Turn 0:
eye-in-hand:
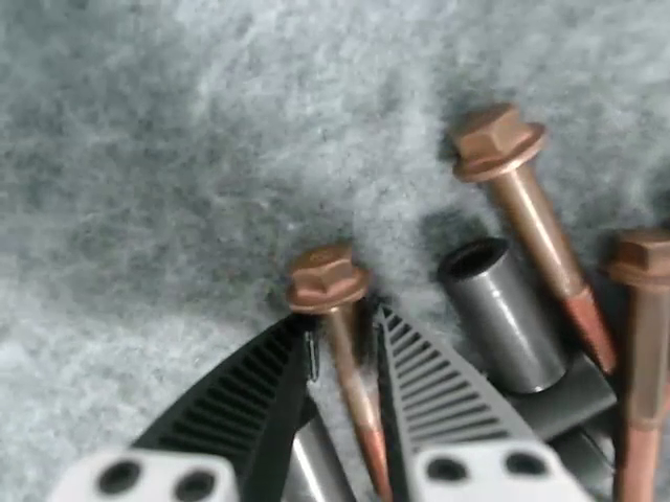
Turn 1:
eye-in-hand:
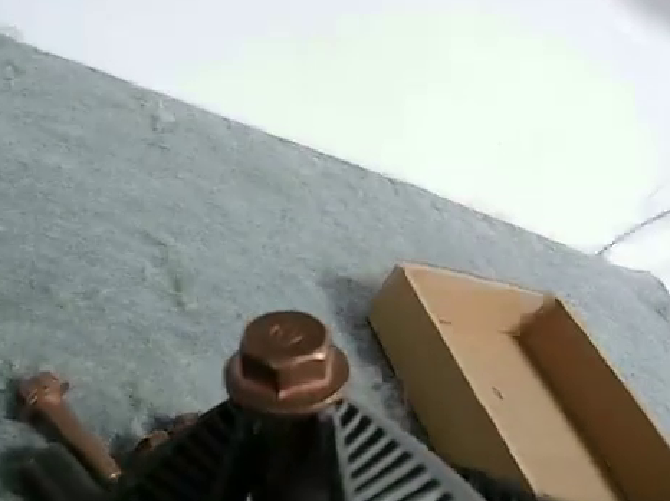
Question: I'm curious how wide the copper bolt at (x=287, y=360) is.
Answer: about 2.0 centimetres

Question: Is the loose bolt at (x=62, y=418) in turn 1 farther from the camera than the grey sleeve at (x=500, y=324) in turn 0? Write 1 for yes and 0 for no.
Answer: 1

